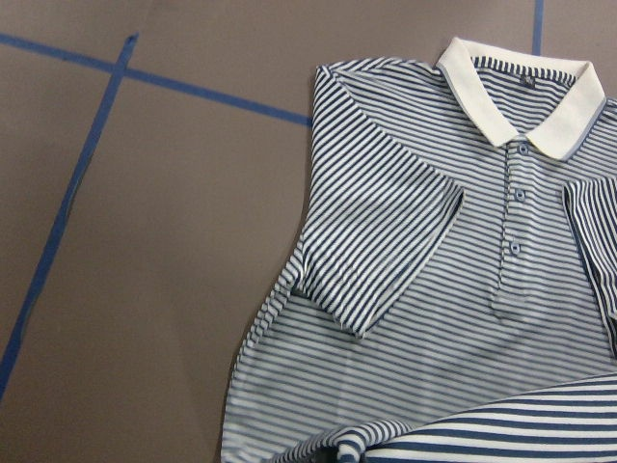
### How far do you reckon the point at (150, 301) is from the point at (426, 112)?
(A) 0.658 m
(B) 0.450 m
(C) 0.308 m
(C)

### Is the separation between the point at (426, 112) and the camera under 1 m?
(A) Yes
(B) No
(A)

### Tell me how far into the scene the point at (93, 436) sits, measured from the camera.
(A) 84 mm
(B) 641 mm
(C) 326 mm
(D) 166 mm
(C)

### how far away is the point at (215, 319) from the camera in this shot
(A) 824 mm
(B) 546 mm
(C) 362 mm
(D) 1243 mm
(C)

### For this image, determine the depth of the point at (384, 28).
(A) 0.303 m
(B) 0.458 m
(B)

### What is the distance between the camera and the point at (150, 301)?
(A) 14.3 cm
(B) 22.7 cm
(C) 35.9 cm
(C)

